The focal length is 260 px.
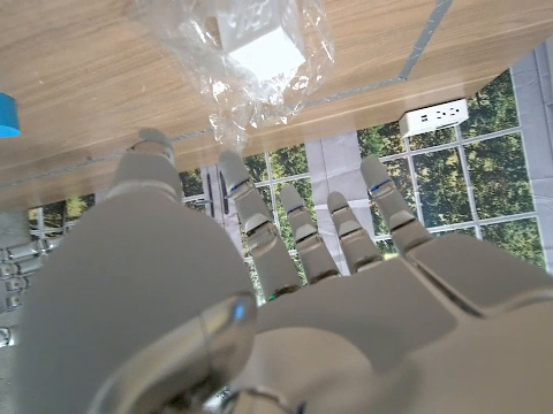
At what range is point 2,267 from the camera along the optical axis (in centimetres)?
37.7

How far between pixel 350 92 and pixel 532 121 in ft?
1.680

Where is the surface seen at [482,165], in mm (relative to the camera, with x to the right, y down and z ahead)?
(533, -100, 632)

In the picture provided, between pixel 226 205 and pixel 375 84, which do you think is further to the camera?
pixel 226 205

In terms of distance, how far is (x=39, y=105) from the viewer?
33.7 cm

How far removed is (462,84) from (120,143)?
0.681 meters

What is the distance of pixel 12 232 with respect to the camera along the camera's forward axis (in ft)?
3.016

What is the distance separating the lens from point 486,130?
628 mm

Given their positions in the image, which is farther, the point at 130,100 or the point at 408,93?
the point at 408,93

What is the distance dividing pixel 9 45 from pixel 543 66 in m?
0.949

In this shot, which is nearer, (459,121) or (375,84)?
(375,84)

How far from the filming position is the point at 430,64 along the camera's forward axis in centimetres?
40.1

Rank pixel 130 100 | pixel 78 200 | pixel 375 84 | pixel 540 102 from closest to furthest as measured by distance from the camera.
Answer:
pixel 130 100
pixel 375 84
pixel 540 102
pixel 78 200

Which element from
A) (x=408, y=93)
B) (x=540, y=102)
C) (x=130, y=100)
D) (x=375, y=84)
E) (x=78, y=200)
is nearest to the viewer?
(x=130, y=100)

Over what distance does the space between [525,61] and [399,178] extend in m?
0.379

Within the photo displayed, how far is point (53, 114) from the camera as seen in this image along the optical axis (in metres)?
0.364

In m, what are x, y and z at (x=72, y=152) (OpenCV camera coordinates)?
(-0.380, -0.093, 0.508)

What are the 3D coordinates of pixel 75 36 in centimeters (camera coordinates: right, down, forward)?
(-17.5, -13.8, 24.1)

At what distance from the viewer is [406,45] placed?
33.4 centimetres

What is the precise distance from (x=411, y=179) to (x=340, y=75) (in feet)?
1.355

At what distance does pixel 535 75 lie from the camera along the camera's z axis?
58.4 cm

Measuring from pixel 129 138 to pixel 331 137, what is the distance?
19.37 inches

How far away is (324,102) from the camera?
1.572 ft
